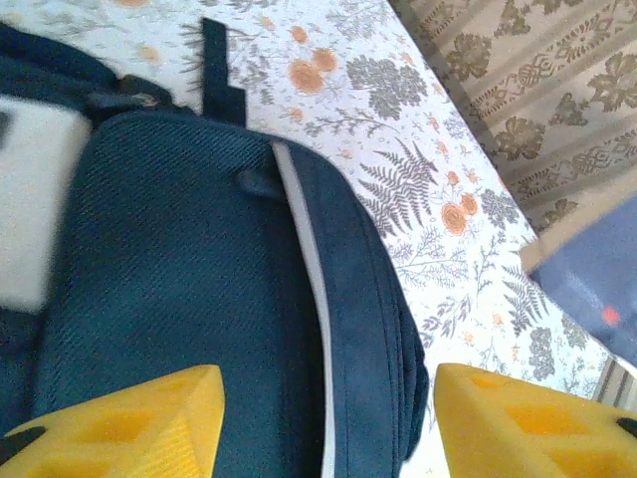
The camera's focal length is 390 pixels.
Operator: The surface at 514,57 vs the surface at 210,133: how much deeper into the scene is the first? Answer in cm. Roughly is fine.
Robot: 31
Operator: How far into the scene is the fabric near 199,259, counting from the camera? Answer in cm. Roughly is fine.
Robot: 18
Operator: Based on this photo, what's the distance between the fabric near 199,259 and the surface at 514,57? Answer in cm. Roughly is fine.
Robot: 53
